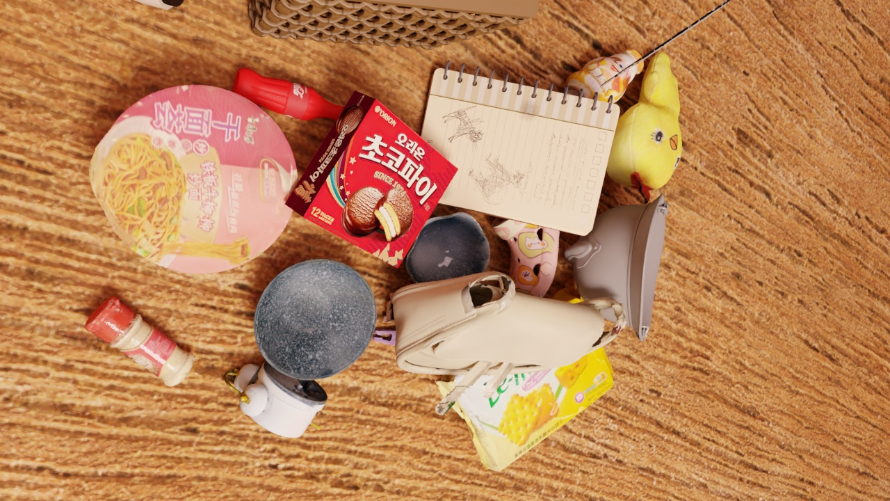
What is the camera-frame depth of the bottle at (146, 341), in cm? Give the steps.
Opposite edges: (95, 309), (187, 374)
Real span across the line of sight ≈ 11.6 cm
Span in the image = √((187 − 95)² + (374 − 309)²) = 113 px
Focal length ≈ 640 px
Depth = focal length × real span / span in the image = 640 × 11.6 / 113 = 65.7 cm
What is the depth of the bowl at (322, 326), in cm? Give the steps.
Opposite edges: (253, 319), (376, 319)
Real span across the line of sight ≈ 13.9 cm
Span in the image = 376 − 253 = 123 px
Depth = focal length × real span / span in the image = 640 × 13.9 / 123 = 72.3 cm
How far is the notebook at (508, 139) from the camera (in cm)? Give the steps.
Opposite edges: (422, 126), (606, 169)
Real span across the line of sight ≈ 22.4 cm
Span in the image = √((606 − 422)² + (169 − 126)²) = 189 px
Depth = focal length × real span / span in the image = 640 × 22.4 / 189 = 75.9 cm
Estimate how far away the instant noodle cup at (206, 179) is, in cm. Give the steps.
Opposite edges: (89, 179), (296, 179)
Real span across the line of sight ≈ 20.6 cm
Span in the image = 296 − 89 = 207 px
Depth = focal length × real span / span in the image = 640 × 20.6 / 207 = 63.7 cm
